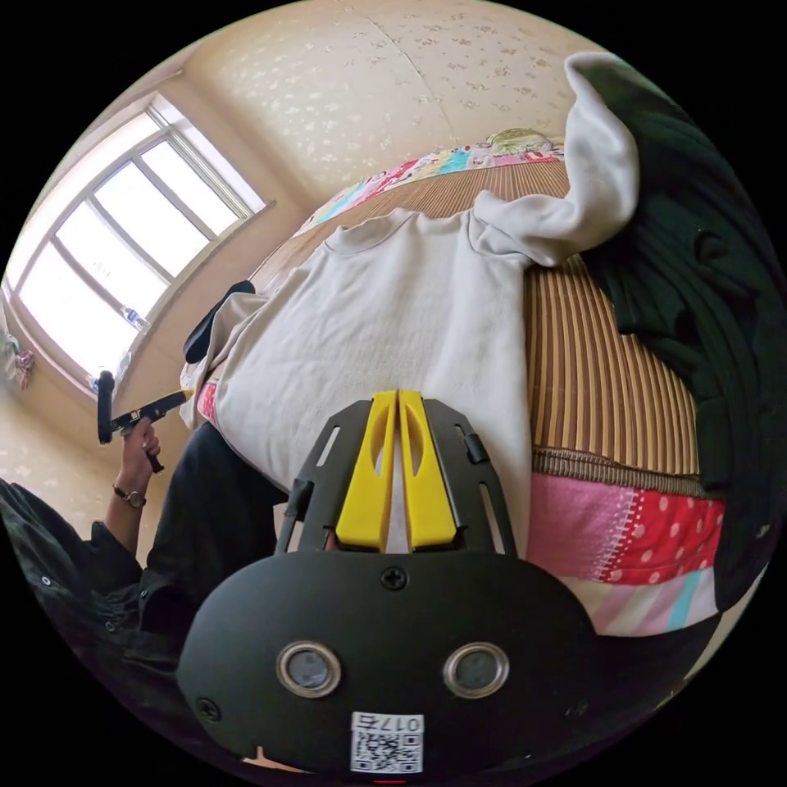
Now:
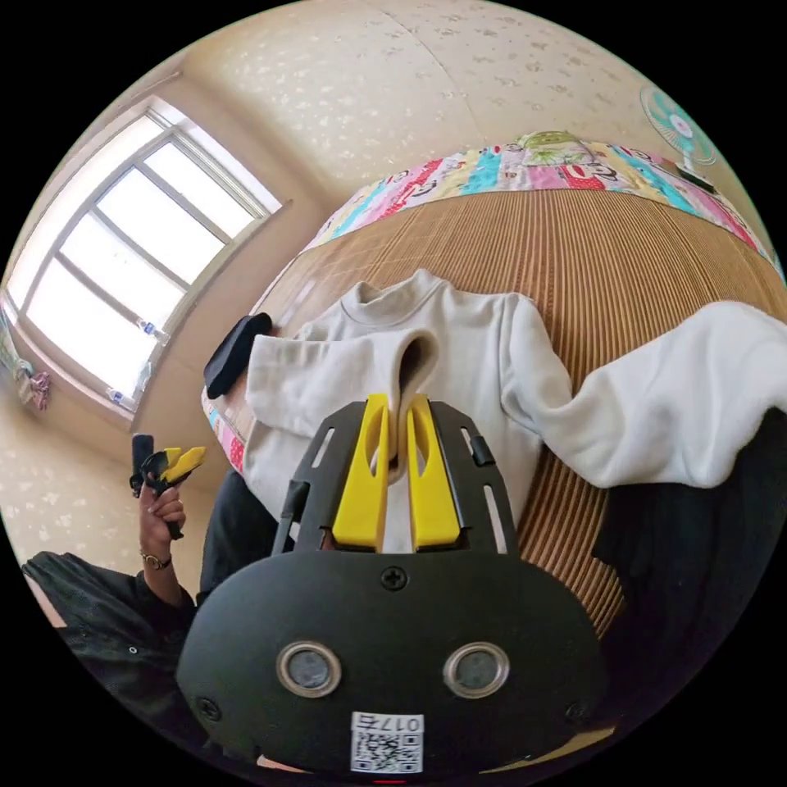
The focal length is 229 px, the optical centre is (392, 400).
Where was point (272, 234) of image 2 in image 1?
[255, 231]
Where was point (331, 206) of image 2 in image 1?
[312, 207]
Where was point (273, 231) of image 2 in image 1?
[256, 229]
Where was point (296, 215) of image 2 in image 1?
[278, 215]
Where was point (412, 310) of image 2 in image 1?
[389, 232]
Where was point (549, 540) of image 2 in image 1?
[562, 340]
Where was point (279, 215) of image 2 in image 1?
[263, 214]
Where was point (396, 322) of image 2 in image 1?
[374, 242]
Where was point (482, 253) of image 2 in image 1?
[449, 200]
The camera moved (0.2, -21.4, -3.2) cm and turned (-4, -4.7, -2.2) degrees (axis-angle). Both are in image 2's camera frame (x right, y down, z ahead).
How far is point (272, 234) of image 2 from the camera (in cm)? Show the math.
In image 1: (255, 231)
Lens distortion: too large to triangulate
Depth by eye: about 152.7 cm
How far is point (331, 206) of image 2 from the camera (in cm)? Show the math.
In image 1: (312, 207)
Lens distortion: too large to triangulate
Depth by eye: about 168.5 cm
